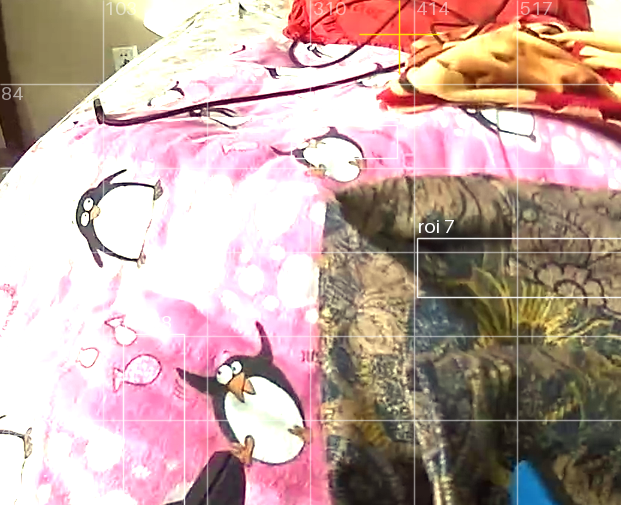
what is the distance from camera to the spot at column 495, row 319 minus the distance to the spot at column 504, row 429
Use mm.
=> approximately 34 mm
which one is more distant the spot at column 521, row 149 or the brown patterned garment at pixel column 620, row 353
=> the spot at column 521, row 149
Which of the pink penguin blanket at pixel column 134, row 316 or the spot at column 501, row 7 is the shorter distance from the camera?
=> the pink penguin blanket at pixel column 134, row 316
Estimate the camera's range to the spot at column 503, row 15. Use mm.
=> approximately 522 mm
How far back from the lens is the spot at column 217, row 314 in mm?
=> approximately 187 mm
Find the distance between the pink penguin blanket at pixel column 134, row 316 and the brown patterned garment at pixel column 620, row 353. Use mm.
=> approximately 206 mm
